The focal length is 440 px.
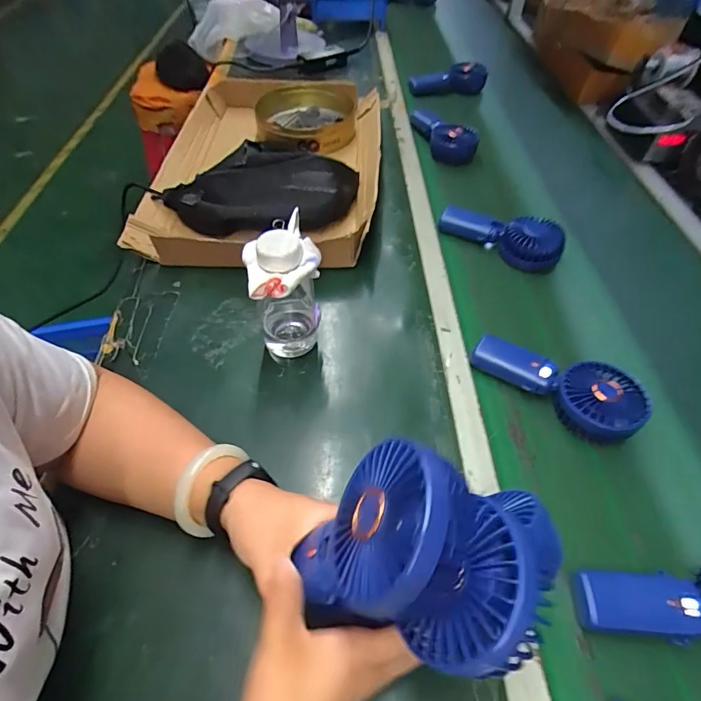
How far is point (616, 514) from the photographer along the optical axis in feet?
1.451

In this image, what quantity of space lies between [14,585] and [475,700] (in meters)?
0.311

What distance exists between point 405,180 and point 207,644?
2.238 feet

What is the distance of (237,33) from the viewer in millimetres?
1004

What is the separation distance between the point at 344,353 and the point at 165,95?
1.091 meters

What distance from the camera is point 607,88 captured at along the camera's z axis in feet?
3.302

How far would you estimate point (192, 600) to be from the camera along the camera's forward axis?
0.363 meters

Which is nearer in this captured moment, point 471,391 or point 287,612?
point 287,612

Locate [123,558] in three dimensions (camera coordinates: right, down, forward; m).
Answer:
(-0.198, 0.181, 0.384)

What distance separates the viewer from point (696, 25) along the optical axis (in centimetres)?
105.8

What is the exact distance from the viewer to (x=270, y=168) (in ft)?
2.116

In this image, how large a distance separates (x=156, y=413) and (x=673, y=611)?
45.5cm

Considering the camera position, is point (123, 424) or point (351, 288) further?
point (351, 288)

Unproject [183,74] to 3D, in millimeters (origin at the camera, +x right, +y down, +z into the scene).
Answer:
(-455, -751, 1199)

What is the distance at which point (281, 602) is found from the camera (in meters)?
0.259

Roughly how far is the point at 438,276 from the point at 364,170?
258mm

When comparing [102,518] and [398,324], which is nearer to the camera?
[102,518]

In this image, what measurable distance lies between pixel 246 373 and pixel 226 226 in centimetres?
23.7

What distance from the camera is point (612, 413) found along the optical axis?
0.451 meters

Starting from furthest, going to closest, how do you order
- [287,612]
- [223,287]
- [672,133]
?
[672,133] > [223,287] > [287,612]

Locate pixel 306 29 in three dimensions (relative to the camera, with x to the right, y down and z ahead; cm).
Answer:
(-10.5, -76.5, 105.1)

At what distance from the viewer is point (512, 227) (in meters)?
0.644

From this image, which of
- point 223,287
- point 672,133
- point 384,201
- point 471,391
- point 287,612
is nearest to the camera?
point 287,612
